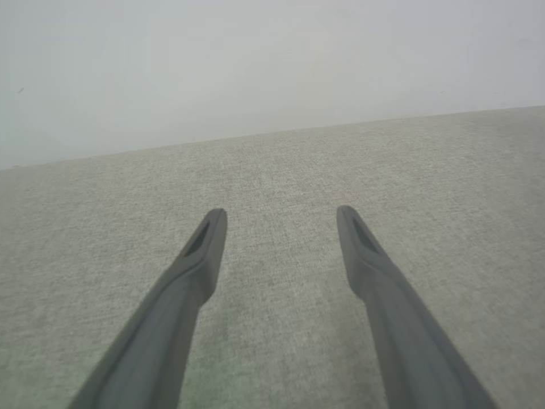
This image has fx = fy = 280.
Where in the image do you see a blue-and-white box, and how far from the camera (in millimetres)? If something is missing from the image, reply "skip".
skip

From this vantage point, how far off is the pale wall near (273, 57)? Reply in plain English. If something is missing from the image, reply "skip".
From where the picture was taken, the pale wall near (273, 57) is about 423 millimeters away.

